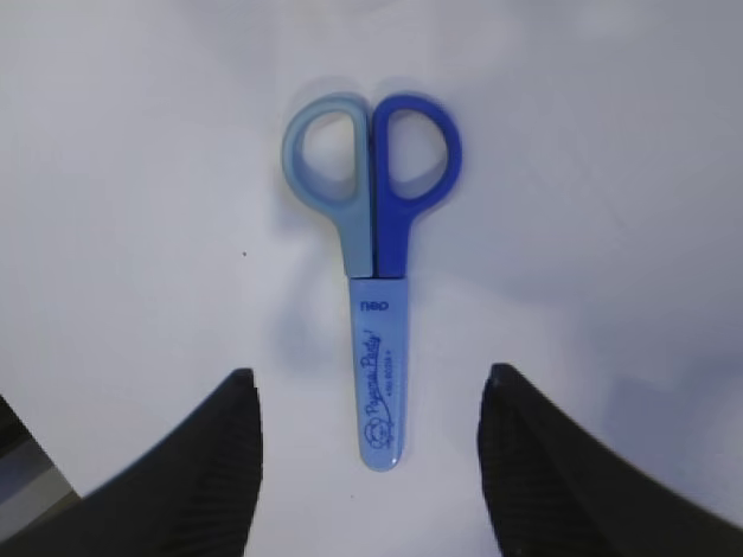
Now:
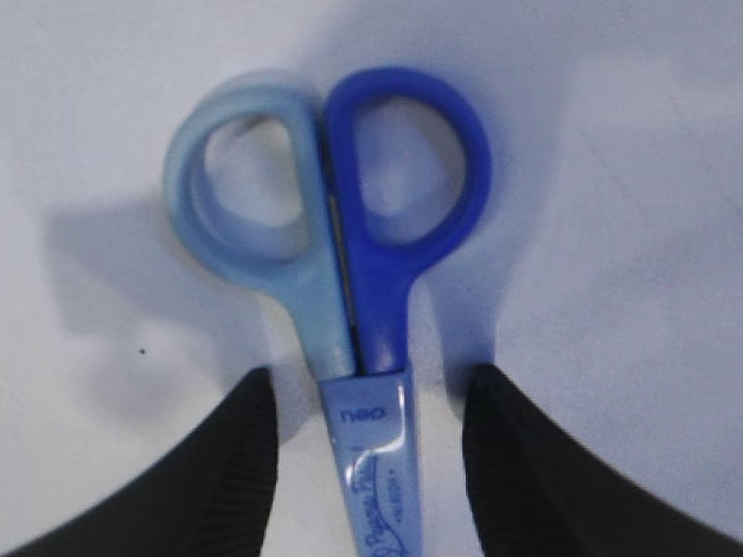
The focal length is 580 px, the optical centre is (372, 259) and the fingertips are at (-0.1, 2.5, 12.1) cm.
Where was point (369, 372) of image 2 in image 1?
[380, 276]
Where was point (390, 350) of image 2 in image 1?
[395, 262]
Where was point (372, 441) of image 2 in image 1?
[378, 326]
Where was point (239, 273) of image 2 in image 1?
[316, 201]
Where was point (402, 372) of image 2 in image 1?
[401, 279]
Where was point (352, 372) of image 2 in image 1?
[370, 275]
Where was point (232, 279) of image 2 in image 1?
[312, 205]
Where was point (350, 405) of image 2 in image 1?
[367, 298]
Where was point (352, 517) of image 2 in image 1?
[358, 388]
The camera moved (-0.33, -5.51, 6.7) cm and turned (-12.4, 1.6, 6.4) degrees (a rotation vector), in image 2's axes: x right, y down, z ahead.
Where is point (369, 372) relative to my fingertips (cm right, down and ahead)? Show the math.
Match in image 1: (380, 276)
Lens distortion: small
Corrected for the turn = (380, 276) rotated by (12.4, -1.6, -6.4) degrees = (359, 149)
Shift in y = 149 - 372 = -223 px
Pixels from centre = 149 - 259 = -110 px
Depth = (focal length × move down - pixels from centre × move ahead) / shift = (580 × (-5.51) - (-110) × 6.7) / (-223) = (-3195.8 - (-737)) / (-223) = -2458.8 / (-223) = 11.0 cm
Right of the camera = (x - centre x) × depth / focal length = (369 - 372) × 11.0 / 580 = -0.1 cm
Down from the camera = (y - centre y) × depth / focal length = (372 - 259) × 11.0 / 580 = 2.1 cm
Offset = (right, down, depth) - fingertips = (-0.1, 2.1, 11.0) - (-0.1, 2.5, 12.1) = (0.0, -0.4, -1.1) cm
Between the fingers? yes
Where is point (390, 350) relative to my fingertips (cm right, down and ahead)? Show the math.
Match in image 1: (395, 262)
Lens distortion: small
Corrected for the turn = (395, 262) rotated by (12.4, -1.6, -6.4) degrees = (372, 133)
Shift in y = 133 - 350 = -217 px
Pixels from centre = 133 - 259 = -126 px
Depth = (focal length × move down - pixels from centre × move ahead) / shift = (580 × (-5.51) - (-126) × 6.7) / (-217) = (-3195.8 - (-844.2)) / (-217) = -2351.6 / (-217) = 10.8 cm
Right of the camera = (x - centre x) × depth / focal length = (390 - 372) × 10.8 / 580 = 0.3 cm
Down from the camera = (y - centre y) × depth / focal length = (350 - 259) × 10.8 / 580 = 1.7 cm
Offset = (right, down, depth) - fingertips = (0.3, 1.7, 10.8) - (-0.1, 2.5, 12.1) = (0.4, -0.8, -1.3) cm
Between the fingers? maybe
